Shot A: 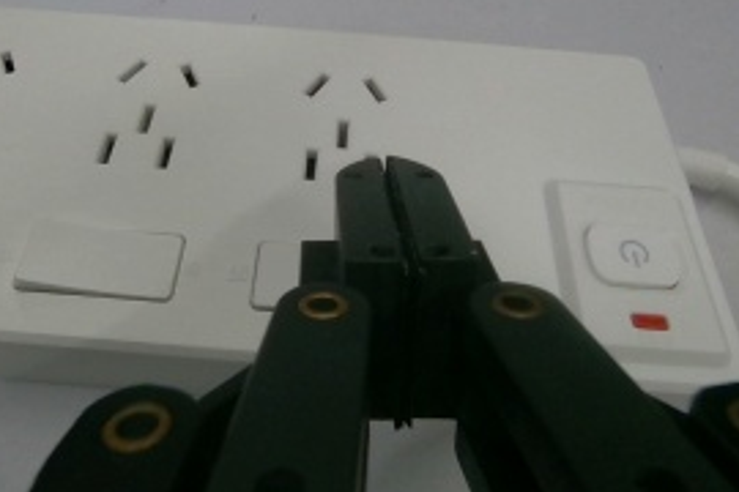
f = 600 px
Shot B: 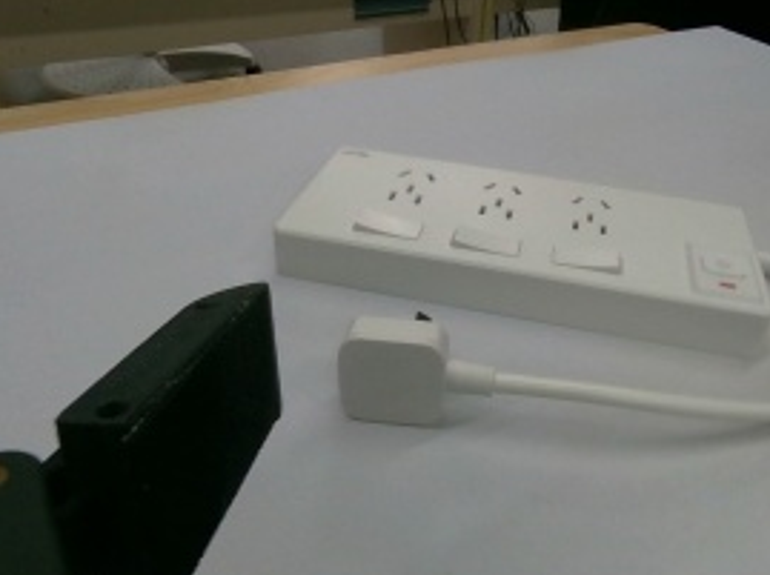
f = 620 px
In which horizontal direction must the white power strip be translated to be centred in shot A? Right.
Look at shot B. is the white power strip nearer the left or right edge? Right.
